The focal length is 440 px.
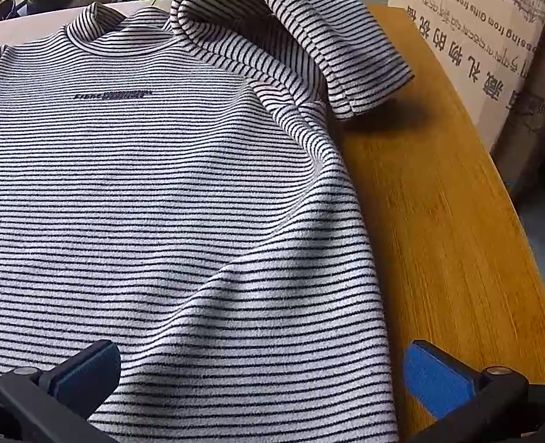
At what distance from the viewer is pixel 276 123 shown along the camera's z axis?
25.3 cm

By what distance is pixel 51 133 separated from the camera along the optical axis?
24.6 cm

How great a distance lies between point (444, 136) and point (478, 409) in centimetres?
22.8

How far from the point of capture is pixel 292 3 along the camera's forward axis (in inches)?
8.60

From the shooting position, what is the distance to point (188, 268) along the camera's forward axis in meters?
0.185

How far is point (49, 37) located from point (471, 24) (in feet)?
2.290

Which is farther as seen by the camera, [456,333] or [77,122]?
[77,122]

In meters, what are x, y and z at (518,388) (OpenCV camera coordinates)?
(0.052, 0.034, 0.076)

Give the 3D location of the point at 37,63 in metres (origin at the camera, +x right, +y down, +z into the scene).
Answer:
(-0.192, -0.132, 0.306)

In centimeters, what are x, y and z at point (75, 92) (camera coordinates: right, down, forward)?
(-13.8, -9.2, 27.6)

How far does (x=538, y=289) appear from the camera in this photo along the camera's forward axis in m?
0.191

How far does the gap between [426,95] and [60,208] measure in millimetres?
255

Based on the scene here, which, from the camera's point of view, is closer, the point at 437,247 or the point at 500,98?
the point at 437,247

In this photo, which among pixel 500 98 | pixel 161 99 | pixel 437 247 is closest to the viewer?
pixel 437 247

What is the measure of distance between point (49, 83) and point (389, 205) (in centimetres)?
25.6

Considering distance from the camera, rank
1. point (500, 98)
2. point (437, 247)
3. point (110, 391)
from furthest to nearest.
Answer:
point (500, 98), point (437, 247), point (110, 391)

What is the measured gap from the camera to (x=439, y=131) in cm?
27.0

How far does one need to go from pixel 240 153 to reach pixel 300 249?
8.0cm

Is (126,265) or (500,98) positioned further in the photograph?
(500,98)

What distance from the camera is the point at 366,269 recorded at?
0.575 feet

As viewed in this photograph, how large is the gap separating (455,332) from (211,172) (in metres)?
0.142

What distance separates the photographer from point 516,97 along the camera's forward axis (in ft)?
2.131

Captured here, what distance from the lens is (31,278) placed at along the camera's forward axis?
0.178 metres
